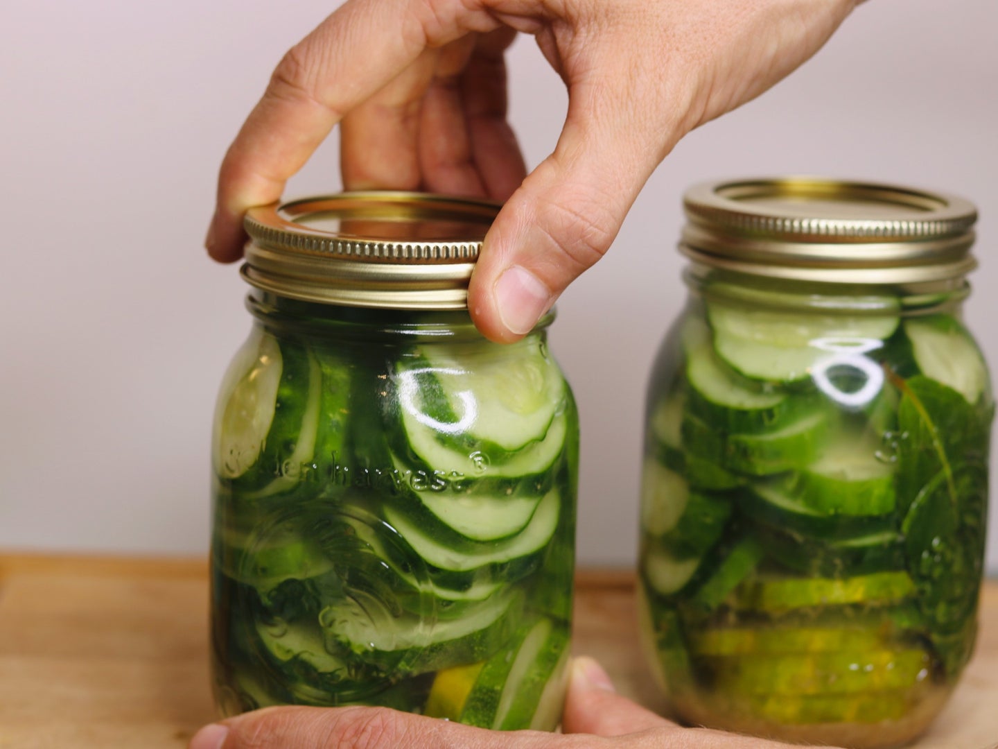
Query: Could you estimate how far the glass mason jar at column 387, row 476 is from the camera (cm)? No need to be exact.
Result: ~38 centimetres.
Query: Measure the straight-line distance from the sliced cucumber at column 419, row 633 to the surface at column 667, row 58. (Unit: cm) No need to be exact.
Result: ~14 centimetres.
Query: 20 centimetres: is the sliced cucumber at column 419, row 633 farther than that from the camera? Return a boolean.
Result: True
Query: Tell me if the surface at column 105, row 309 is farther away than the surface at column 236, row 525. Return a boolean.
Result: True
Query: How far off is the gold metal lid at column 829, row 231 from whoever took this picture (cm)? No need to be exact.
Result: ~44 centimetres.
